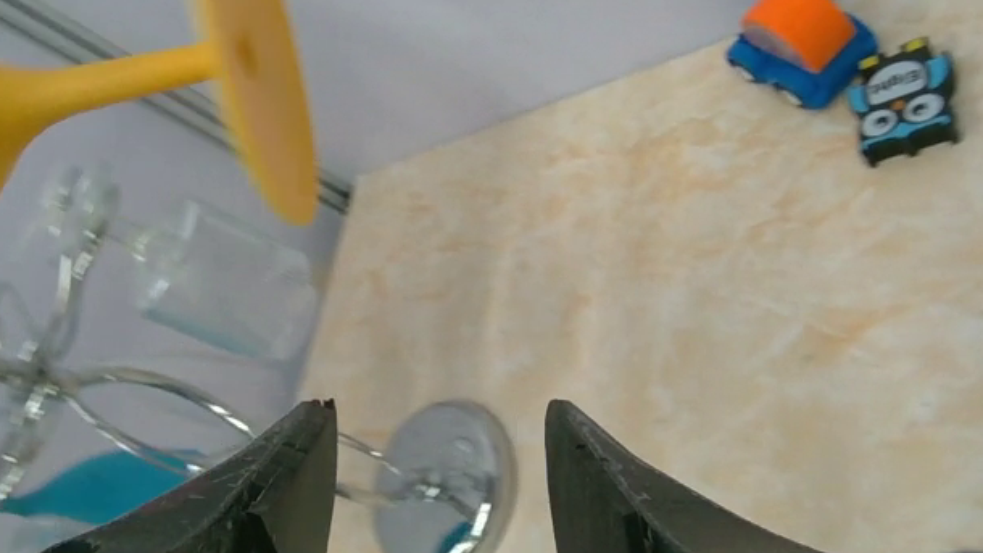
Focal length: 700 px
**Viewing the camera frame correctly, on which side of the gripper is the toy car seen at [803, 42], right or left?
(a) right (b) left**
(a) right

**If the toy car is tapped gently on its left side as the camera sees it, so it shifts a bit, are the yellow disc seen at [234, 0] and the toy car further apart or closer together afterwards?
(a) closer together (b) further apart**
(b) further apart

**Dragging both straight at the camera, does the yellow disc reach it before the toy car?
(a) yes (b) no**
(a) yes

